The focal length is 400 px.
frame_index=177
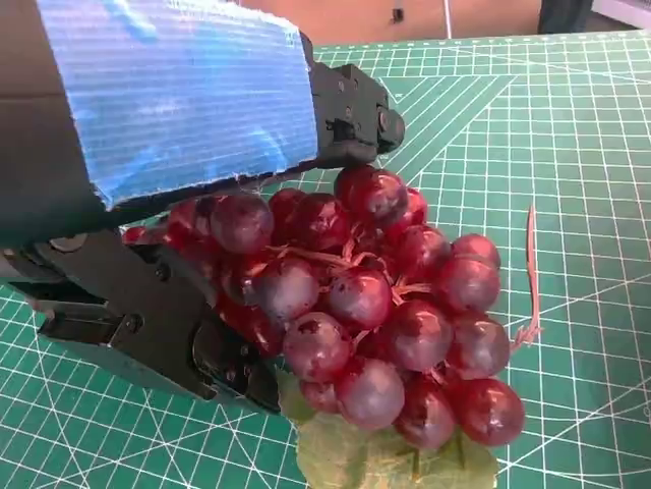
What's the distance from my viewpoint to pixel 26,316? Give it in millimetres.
194

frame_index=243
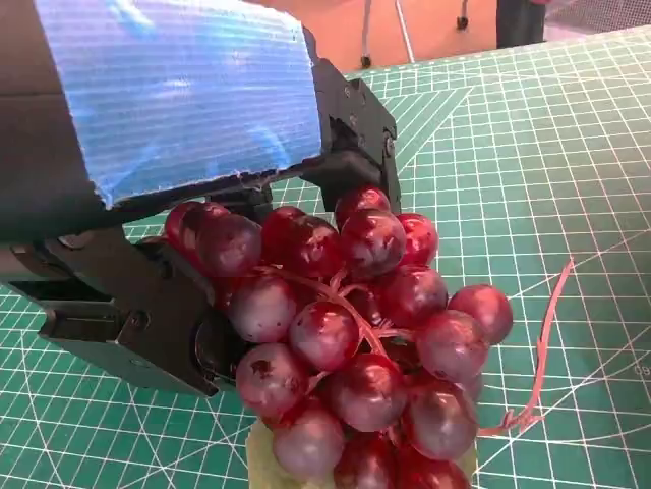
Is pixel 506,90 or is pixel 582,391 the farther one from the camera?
pixel 506,90

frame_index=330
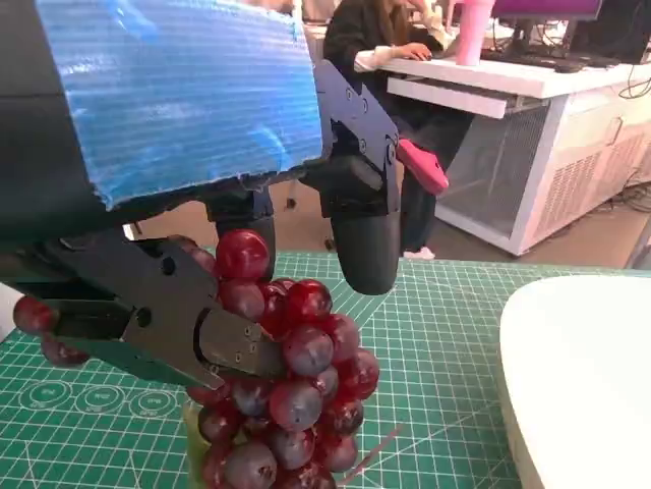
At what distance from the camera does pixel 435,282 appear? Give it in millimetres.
368

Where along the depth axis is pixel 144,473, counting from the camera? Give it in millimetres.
213

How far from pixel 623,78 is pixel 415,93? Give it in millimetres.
955

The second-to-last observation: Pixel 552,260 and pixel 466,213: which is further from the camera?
pixel 466,213

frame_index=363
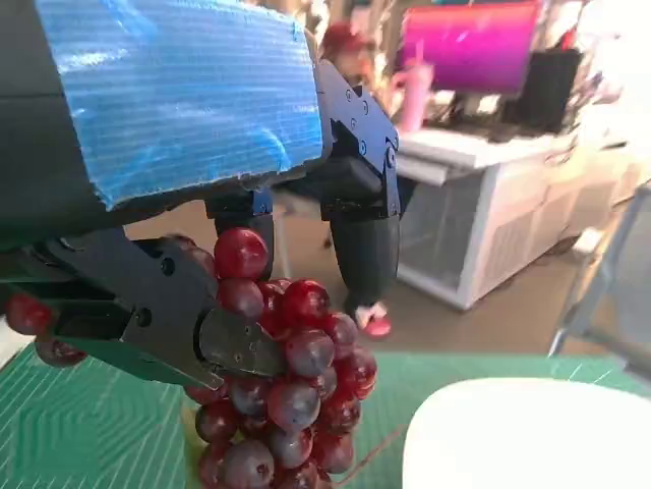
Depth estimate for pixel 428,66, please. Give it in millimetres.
1526

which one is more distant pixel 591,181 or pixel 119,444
pixel 591,181

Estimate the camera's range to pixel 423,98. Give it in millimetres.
1548

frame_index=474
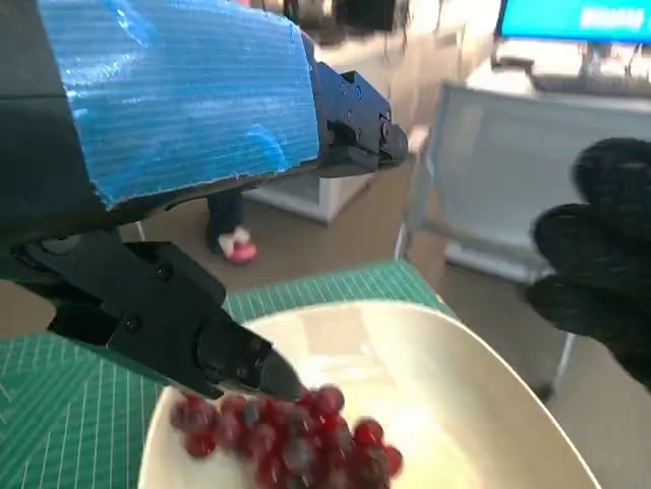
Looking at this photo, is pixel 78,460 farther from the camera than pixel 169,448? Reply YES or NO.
YES

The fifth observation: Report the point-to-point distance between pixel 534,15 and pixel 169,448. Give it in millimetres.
1262

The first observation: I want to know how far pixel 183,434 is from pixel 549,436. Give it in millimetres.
125

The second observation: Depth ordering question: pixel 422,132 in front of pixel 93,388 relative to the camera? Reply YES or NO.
NO

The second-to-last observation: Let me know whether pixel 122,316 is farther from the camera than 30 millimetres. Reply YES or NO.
YES

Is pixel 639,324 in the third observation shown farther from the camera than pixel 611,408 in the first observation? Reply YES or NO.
YES

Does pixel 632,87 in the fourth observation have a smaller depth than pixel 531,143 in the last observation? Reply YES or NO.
NO

